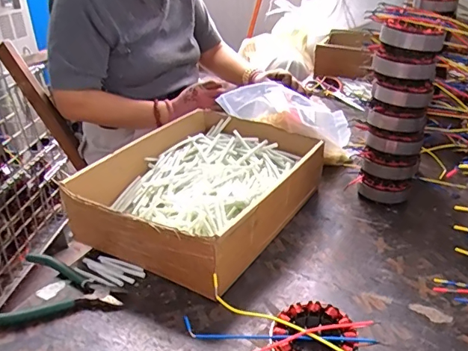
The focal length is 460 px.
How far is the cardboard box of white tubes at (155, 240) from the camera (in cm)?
67.6
